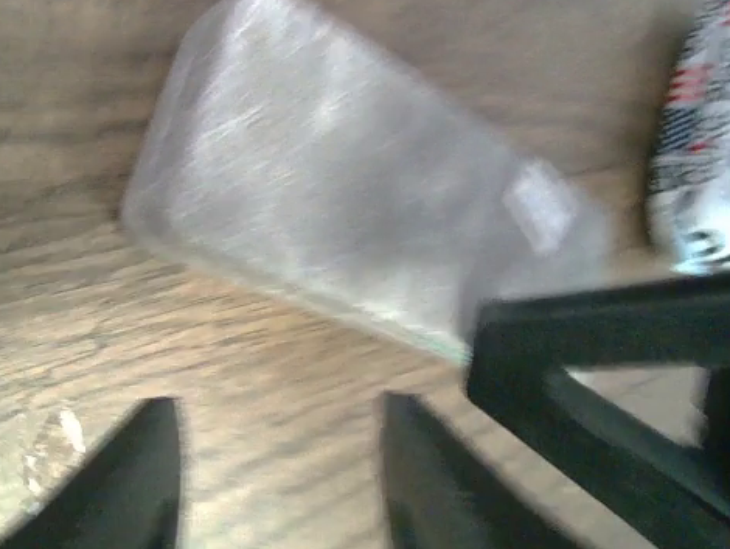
Q1. With 280mm more along my pointing direction, would I still be short of the small striped case at (705, 126)?
A1. no

Q2. is the small striped case at (705, 126) left of the jaws
A2. no

